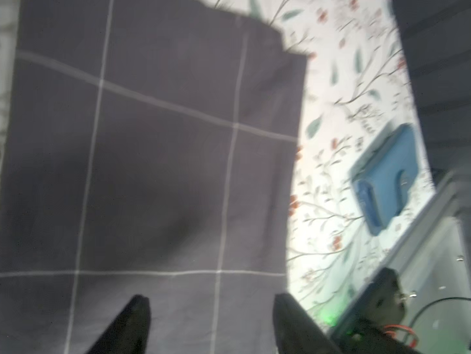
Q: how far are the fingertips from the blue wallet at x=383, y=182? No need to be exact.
23 centimetres

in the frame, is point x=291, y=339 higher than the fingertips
no

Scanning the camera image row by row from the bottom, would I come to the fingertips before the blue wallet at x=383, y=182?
yes

